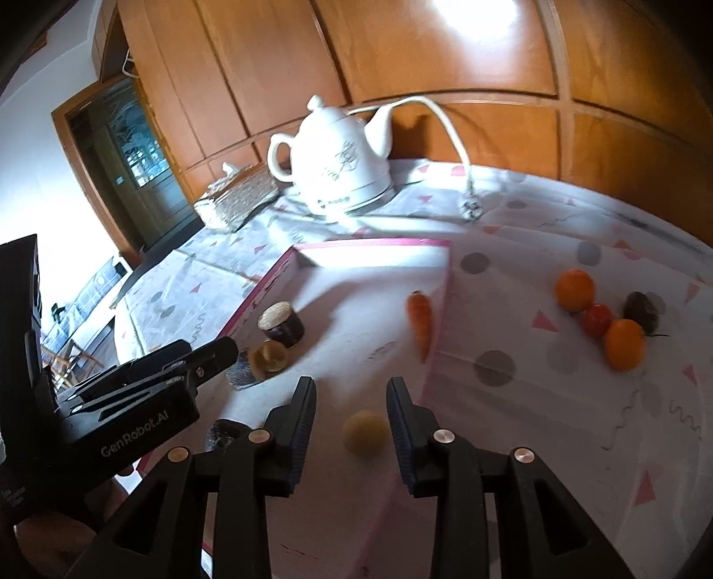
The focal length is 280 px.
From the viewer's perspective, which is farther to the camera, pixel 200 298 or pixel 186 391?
pixel 200 298

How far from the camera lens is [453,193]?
0.367m

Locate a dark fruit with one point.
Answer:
[642,307]

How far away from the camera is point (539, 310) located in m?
0.191

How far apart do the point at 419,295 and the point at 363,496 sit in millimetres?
152

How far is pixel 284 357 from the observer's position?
0.220m

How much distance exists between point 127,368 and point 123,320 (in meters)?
0.442

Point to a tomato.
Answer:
(597, 319)

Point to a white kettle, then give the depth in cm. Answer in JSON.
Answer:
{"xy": [343, 165], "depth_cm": 34.3}

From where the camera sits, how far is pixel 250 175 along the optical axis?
0.518 m

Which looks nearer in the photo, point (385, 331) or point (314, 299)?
point (385, 331)

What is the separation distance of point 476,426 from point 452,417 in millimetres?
17

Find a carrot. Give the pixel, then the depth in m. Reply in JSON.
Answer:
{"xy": [421, 319], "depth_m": 0.202}

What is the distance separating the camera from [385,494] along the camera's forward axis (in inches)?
5.28

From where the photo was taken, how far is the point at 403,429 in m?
0.084

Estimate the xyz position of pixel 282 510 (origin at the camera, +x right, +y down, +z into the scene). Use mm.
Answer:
(-43, 127, 138)

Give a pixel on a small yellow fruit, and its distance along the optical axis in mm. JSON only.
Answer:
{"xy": [364, 431], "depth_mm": 148}

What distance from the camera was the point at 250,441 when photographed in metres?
0.075

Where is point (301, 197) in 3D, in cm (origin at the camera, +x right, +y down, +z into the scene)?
(-10.0, -23.2, 52.3)

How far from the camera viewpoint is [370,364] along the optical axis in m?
0.203

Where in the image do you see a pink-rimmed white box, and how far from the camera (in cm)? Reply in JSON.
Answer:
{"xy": [370, 243], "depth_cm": 27.6}

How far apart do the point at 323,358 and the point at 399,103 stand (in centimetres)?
42.2
